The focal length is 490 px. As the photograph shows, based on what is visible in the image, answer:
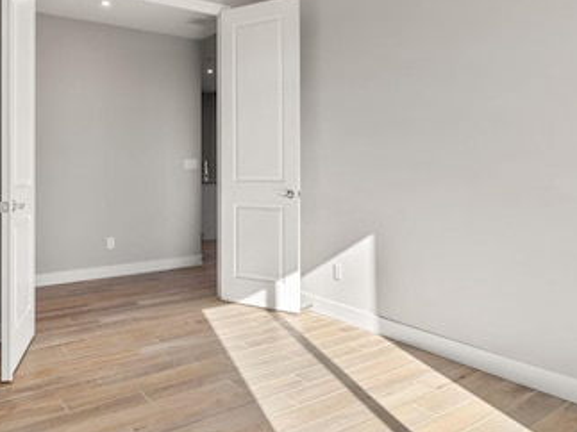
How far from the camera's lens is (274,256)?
396 cm

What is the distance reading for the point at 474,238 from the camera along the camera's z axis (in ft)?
9.40

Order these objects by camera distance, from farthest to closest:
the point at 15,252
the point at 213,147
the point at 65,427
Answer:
the point at 213,147
the point at 15,252
the point at 65,427

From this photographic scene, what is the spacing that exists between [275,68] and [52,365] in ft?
8.37

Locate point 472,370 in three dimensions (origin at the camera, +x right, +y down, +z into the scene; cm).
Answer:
(105, 87, 287)

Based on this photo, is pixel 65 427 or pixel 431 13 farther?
pixel 431 13

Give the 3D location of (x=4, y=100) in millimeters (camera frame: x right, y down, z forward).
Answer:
(-1489, -611, 2517)

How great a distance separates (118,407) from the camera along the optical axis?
2414 millimetres

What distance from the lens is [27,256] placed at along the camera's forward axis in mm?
3056

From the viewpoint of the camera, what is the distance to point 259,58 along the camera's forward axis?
12.7ft

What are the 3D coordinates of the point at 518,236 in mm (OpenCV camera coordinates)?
(1236, 100, 2647)

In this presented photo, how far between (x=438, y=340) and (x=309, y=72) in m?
2.24

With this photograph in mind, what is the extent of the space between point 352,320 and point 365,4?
2299 mm

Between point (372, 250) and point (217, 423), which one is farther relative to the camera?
point (372, 250)

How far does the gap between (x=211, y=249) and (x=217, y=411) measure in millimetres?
4900

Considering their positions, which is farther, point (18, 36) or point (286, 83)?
point (286, 83)

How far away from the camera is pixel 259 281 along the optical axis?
407 cm

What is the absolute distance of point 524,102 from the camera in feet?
8.42

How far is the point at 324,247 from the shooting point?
3.91 metres

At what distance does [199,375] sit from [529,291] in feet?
6.01

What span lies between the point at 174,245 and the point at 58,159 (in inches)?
62.5

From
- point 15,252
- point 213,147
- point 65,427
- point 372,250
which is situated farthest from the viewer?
point 213,147

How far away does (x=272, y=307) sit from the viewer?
402 centimetres
